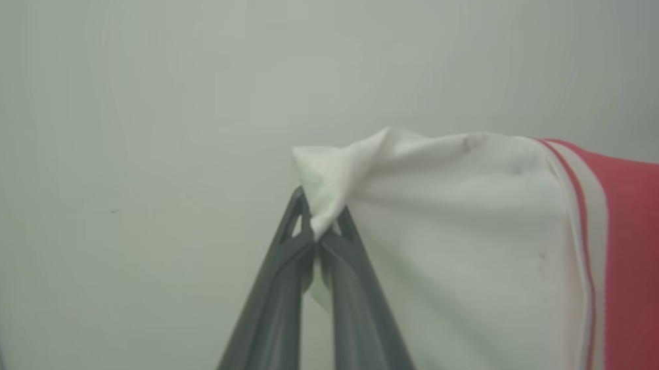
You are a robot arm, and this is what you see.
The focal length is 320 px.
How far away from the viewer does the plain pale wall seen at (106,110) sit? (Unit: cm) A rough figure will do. 47
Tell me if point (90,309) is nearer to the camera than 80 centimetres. Yep
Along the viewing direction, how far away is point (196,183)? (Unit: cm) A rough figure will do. 57
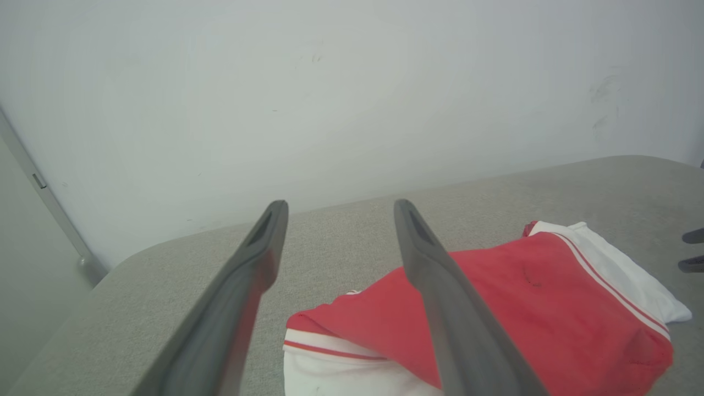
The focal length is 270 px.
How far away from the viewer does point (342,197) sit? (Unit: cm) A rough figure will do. 68
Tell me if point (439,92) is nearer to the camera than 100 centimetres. Yep
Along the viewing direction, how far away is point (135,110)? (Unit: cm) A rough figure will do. 54
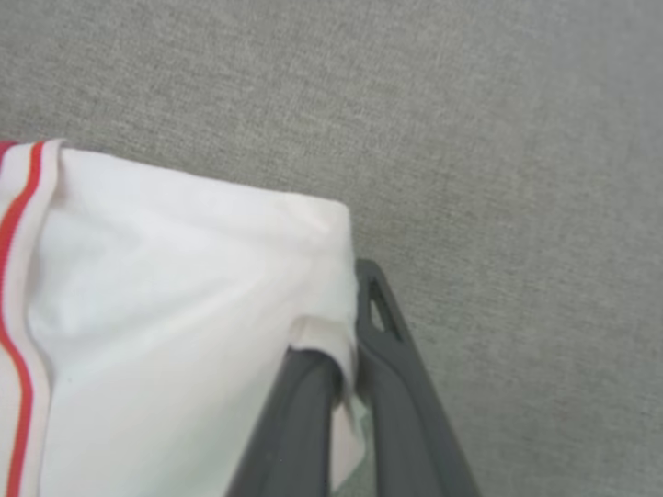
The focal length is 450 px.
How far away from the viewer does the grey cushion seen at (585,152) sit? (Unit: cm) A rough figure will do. 18
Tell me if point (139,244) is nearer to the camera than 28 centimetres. Yep
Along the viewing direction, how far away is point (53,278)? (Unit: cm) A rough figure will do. 14
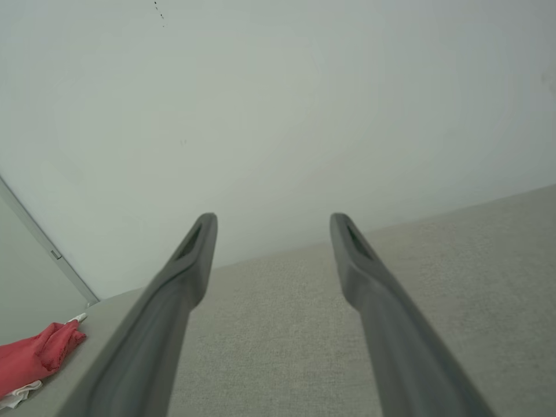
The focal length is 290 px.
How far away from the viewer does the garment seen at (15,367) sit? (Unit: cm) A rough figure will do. 41
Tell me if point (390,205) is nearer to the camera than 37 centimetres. Nope
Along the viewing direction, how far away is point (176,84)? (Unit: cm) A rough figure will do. 60
